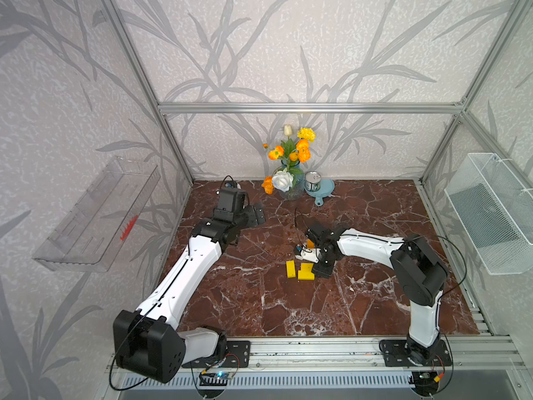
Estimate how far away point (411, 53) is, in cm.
83.8
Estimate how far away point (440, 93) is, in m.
0.941
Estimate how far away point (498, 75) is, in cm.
82.3
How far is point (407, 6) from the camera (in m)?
0.738
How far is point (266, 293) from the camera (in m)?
0.876
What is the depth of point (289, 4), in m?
0.735
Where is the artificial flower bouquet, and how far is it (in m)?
(296, 148), 0.786 m
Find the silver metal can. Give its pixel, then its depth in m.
(312, 177), 1.163 m
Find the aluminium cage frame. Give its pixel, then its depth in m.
(167, 108), 0.951 m
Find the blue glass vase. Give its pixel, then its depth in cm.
(289, 167), 100.9 cm
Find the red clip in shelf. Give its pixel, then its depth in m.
(129, 226), 0.670 m
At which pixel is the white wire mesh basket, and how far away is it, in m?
(523, 240), 0.596 m
